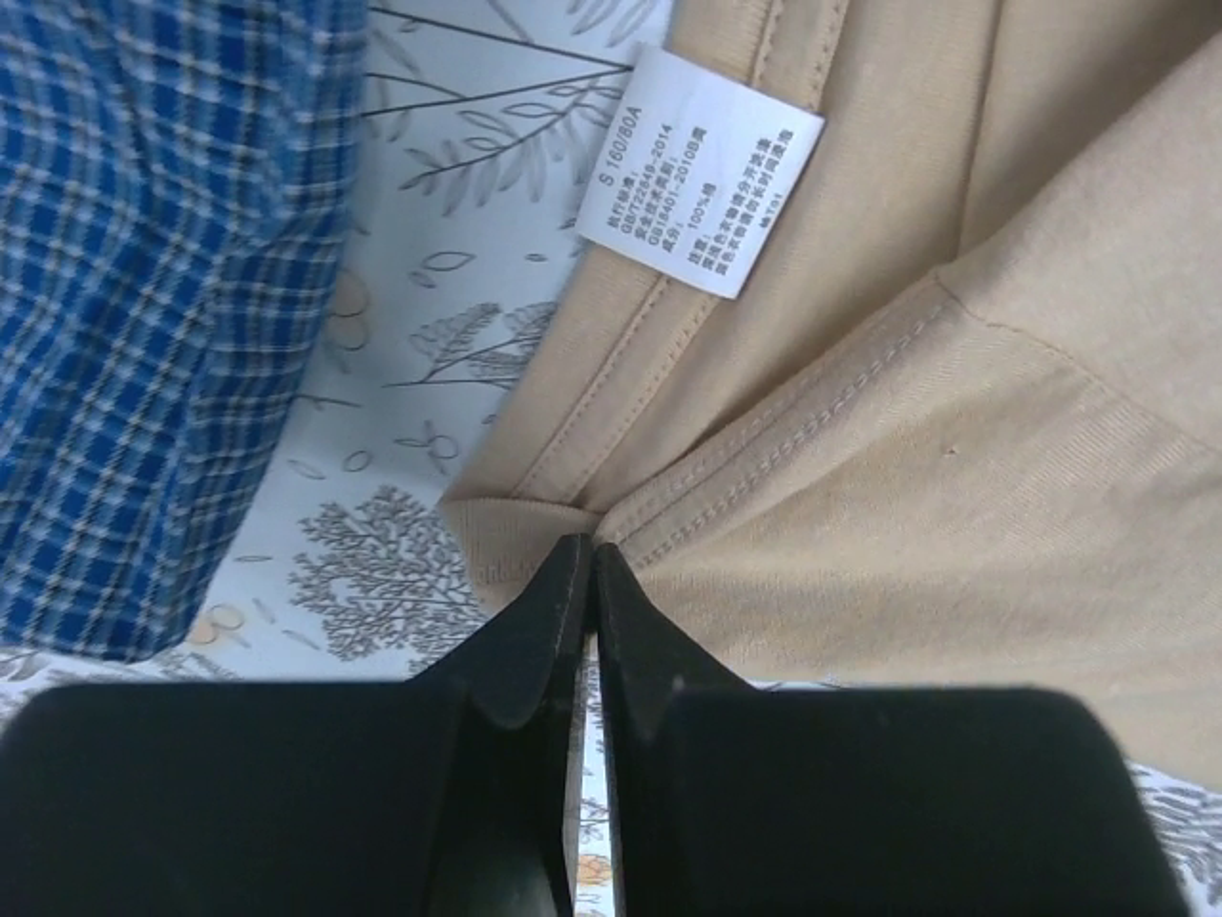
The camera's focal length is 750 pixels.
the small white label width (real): 3.1 centimeters
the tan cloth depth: 14.4 centimeters
